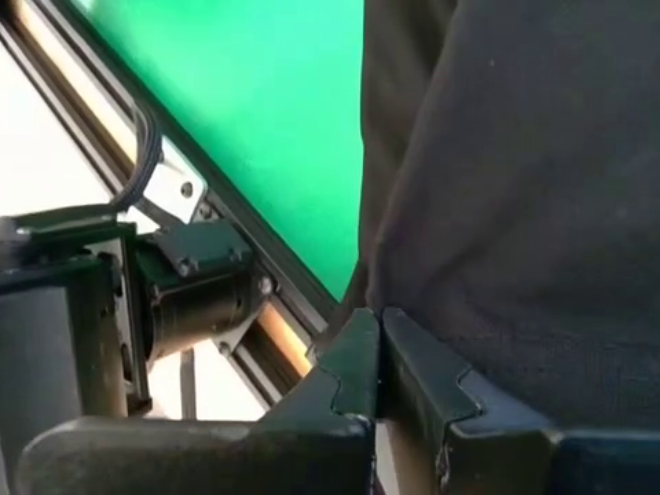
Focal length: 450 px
[request] How far do you reckon point (352,407) is from point (657,461)?
(a) 0.7 in
(b) 1.4 in
[reply] (b) 1.4 in
[request] Pick the farther one: point (4,333) or point (139,399).
(a) point (4,333)
(b) point (139,399)
[reply] (b) point (139,399)
[request] How far is point (69,202) from point (139,399)?
(a) 8.4 in
(b) 5.2 in
(c) 13.6 in
(d) 22.1 in
[reply] (a) 8.4 in
[request] Quick one: depth of point (28,110)?
(a) 44.5 in
(b) 24.5 in
(c) 13.5 in
(d) 7.4 in
[reply] (c) 13.5 in
[request] In terms of depth, which comes first from the camera: point (352,407) or point (69,202)?
(a) point (352,407)
(b) point (69,202)
[reply] (a) point (352,407)
